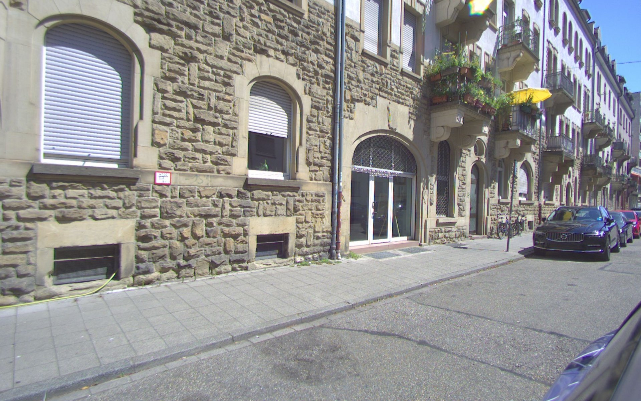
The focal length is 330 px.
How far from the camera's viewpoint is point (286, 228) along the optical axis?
7104mm

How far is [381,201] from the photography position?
35.5 feet

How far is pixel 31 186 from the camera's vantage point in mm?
4345

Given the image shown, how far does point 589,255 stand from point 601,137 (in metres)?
27.9

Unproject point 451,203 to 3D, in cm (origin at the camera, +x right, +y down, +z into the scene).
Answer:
(512, 26, 1250)

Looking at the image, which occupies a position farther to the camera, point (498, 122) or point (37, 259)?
point (498, 122)

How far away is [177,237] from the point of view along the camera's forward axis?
559 centimetres

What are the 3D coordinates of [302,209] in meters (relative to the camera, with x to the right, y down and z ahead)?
(-0.29, 0.27, 7.41)

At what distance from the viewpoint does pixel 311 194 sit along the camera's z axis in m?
7.60

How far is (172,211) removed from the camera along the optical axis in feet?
18.1

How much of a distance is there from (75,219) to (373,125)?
22.9 feet

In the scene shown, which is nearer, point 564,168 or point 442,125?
point 442,125

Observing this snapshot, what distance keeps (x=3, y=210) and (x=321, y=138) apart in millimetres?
5651

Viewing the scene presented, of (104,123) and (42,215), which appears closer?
(42,215)

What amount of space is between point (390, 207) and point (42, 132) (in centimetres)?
845

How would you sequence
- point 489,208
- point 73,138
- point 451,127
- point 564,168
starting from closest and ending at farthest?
1. point 73,138
2. point 451,127
3. point 489,208
4. point 564,168

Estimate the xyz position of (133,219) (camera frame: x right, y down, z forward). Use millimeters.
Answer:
(-2845, 335, 5155)

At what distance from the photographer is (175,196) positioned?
556cm

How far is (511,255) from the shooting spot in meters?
10.1

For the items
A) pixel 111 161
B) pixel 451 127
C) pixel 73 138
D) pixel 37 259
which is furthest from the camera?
pixel 451 127

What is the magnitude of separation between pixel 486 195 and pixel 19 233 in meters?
15.1

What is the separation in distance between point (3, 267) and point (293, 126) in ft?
17.5

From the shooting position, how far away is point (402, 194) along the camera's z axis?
459 inches
